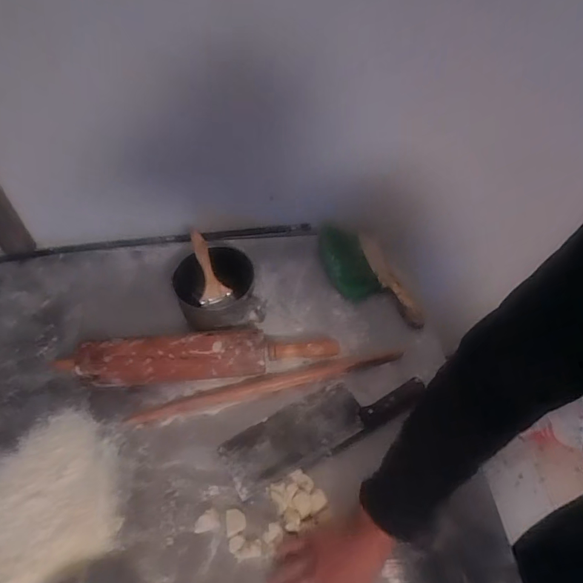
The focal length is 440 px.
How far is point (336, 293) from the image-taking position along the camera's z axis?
35.20 inches

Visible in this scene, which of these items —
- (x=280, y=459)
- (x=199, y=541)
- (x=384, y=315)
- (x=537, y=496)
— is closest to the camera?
(x=199, y=541)

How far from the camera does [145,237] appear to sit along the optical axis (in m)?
1.01

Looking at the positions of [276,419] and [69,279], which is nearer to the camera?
[276,419]

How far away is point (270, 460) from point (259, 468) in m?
0.02

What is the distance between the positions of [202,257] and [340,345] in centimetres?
30.1

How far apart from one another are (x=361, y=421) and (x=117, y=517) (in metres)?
0.38

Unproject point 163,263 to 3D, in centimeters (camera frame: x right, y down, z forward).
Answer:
(-28.3, -6.2, 96.6)

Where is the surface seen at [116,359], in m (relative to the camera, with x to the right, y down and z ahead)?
(-0.280, 0.109, 0.701)

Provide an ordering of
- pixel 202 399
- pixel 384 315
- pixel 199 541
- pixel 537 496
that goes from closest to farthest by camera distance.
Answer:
pixel 199 541, pixel 202 399, pixel 384 315, pixel 537 496

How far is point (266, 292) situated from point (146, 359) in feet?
0.93

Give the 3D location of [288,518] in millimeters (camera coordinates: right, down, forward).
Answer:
(-4, 313, 603)

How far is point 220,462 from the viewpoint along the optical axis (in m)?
0.67

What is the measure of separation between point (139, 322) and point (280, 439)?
0.39 m

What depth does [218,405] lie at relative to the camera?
72.9 cm

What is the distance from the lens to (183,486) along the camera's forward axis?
0.65m

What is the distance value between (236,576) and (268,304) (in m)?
0.46

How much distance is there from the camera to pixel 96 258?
3.143 ft

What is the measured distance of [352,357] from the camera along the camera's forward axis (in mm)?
781

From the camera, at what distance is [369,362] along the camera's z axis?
0.78m

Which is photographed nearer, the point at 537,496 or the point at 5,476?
the point at 5,476

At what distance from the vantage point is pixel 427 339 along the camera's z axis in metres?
0.82

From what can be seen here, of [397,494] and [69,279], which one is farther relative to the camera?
[69,279]
